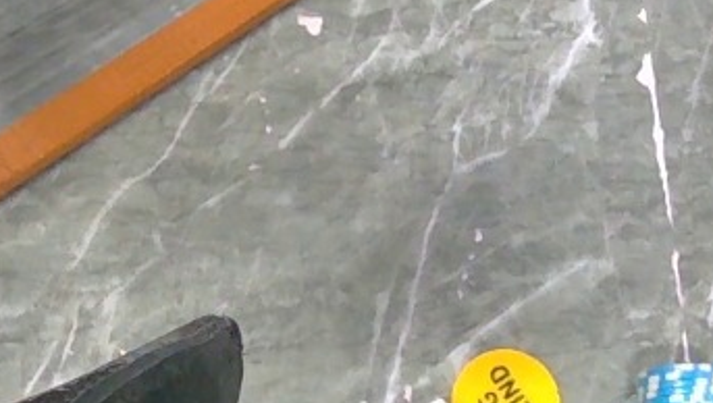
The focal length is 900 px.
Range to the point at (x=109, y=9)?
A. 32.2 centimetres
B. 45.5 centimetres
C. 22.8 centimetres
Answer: B. 45.5 centimetres
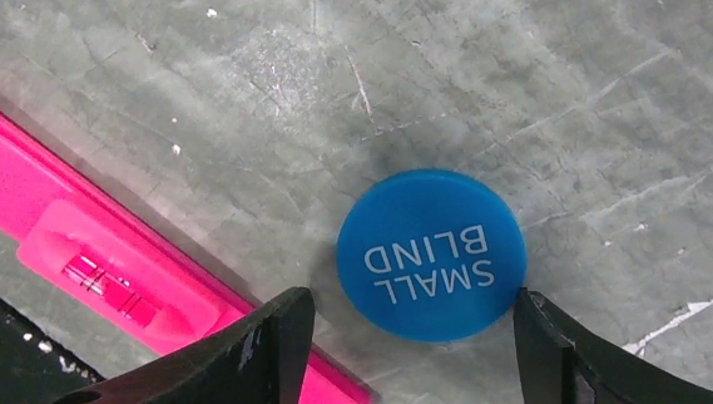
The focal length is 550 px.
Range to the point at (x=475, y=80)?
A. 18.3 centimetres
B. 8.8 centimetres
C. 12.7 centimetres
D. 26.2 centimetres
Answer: C. 12.7 centimetres
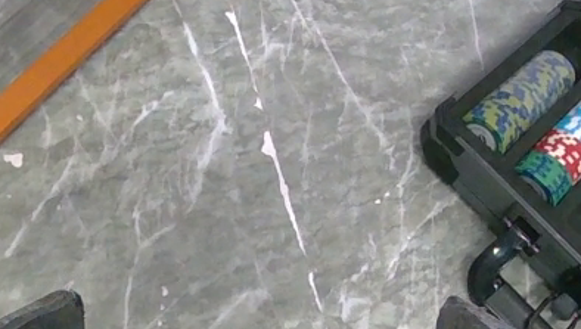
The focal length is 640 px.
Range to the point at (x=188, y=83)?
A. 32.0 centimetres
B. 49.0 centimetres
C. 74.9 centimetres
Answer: B. 49.0 centimetres
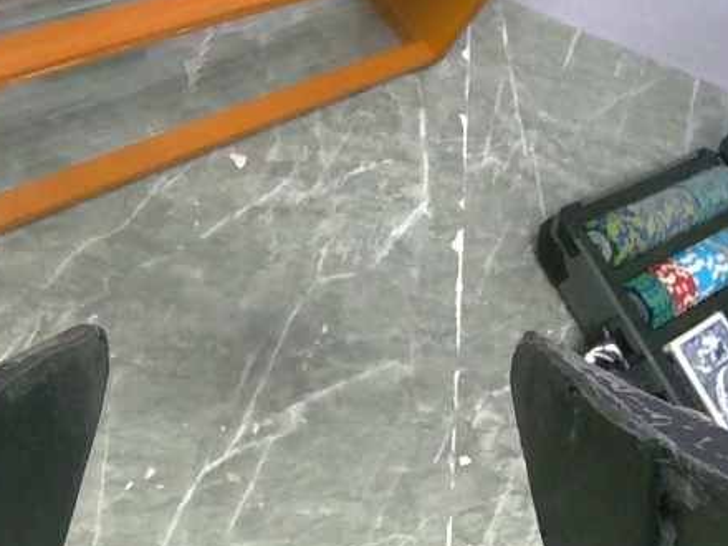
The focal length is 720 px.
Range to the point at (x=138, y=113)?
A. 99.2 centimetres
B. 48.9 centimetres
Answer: B. 48.9 centimetres
